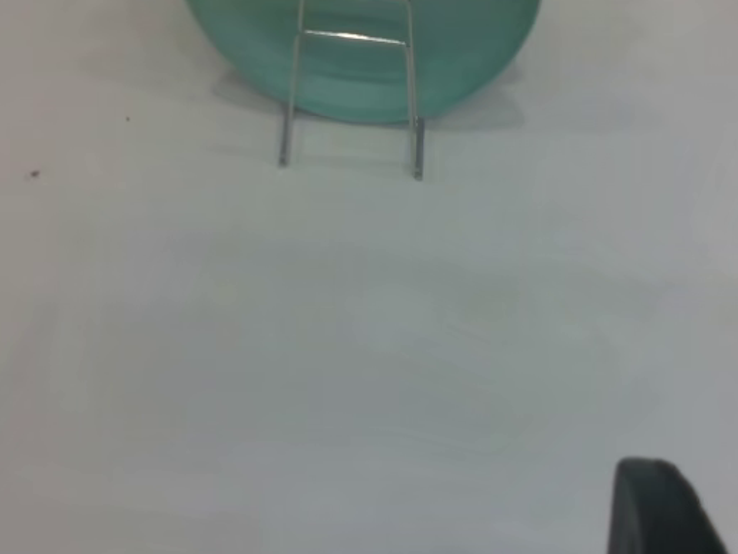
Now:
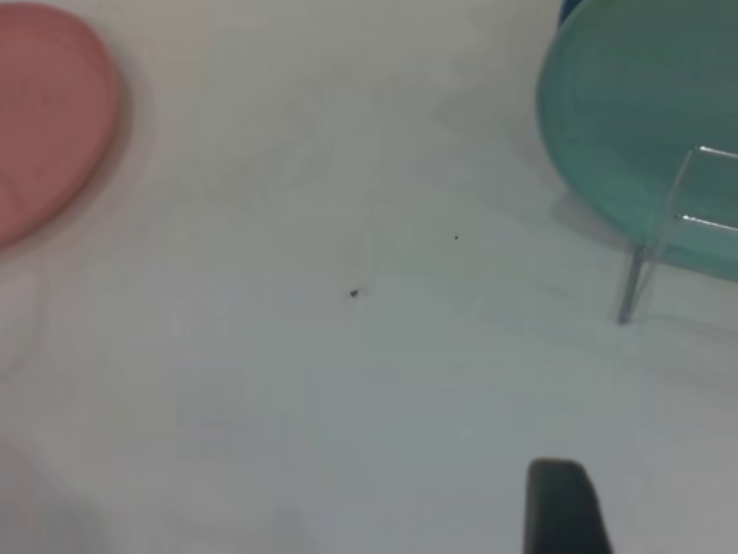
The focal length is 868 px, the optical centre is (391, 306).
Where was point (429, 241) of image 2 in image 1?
[103, 123]
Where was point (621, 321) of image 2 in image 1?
[280, 163]
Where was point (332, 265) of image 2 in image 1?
[9, 153]
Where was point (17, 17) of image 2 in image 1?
out of view
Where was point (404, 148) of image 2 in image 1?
[66, 51]
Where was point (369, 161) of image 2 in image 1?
[33, 64]
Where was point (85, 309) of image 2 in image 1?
out of view
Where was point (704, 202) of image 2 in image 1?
[329, 58]
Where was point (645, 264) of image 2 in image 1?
[294, 120]
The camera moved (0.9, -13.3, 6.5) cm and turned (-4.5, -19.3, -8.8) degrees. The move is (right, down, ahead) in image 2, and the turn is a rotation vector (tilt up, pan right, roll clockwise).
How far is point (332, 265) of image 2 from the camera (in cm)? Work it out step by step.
Match in image 1: (9, 153)
Lens distortion: small
With the camera's turn undone = (9, 153) rotated by (4.5, 19.3, 8.8) degrees = (349, 64)
Parallax in y = 64 - 265 = -201 px
Pixels from centre = 64 - 306 = -242 px
Depth = (focal length × move down - pixels from centre × move ahead) / parallax = (868 × (-13.3) - (-242) × 6.5) / (-201) = (-11544.4 - (-1573)) / (-201) = -9971.4 / (-201) = 49.6 cm
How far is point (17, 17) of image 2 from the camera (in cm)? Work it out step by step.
Match in image 1: out of view, so can't triangulate
Depth by eye ≈ 62.8 cm
